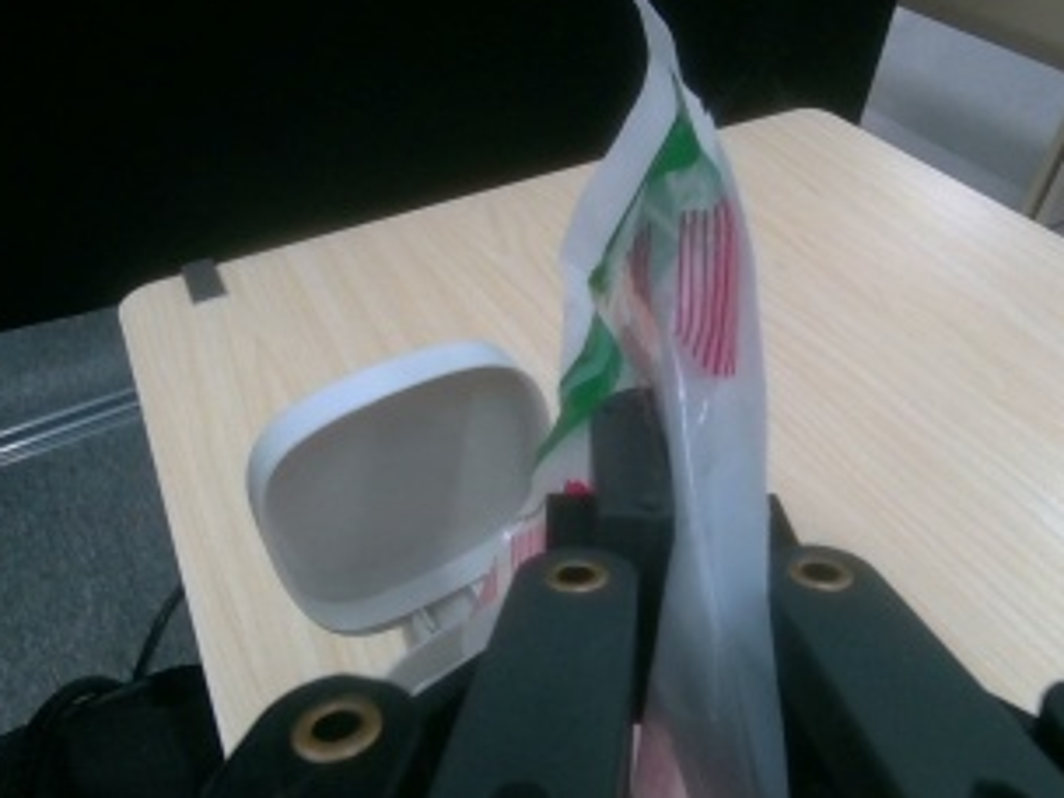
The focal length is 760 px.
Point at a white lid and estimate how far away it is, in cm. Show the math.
Location: (400, 477)
Opposite edges: (268, 551), (543, 414)
Size in the image = sqrt((543 - 268)^2 + (551 - 414)^2) = 307 px
Actual size: about 7.3 cm
Depth = focal length * actual size / size in the image = 760 * 7.3 / 307 = 18.1 cm
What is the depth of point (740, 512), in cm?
7.8
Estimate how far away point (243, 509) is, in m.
0.36
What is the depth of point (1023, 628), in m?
0.32
